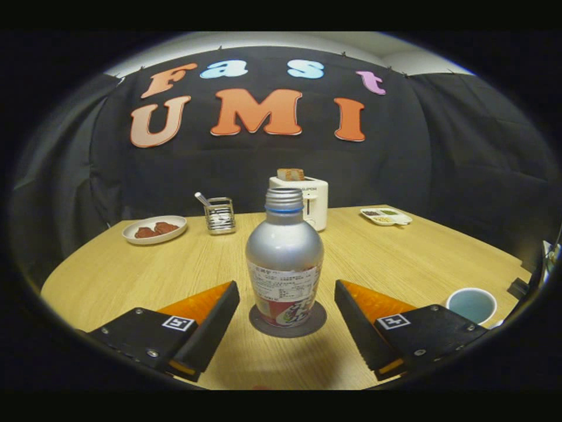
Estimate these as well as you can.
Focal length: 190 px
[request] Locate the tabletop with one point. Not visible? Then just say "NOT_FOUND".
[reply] x=136, y=275
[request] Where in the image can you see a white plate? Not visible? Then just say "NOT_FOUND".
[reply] x=154, y=228
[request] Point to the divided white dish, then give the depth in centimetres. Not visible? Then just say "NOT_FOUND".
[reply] x=386, y=215, 52.8 cm
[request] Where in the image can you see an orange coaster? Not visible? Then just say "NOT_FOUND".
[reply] NOT_FOUND
